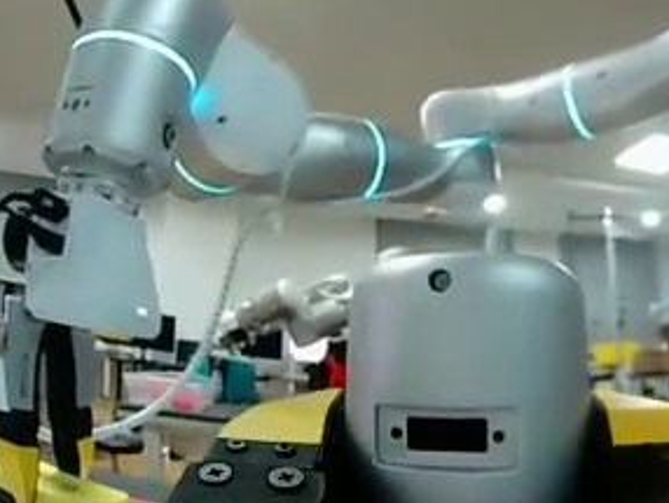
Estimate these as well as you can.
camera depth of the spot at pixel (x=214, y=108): 36.1 centimeters
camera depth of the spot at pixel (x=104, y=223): 28.2 centimeters
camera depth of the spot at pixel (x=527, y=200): 450.0 centimeters
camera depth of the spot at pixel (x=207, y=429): 130.9 centimeters
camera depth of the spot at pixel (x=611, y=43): 231.4 centimeters
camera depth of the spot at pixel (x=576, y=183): 406.7 centimeters
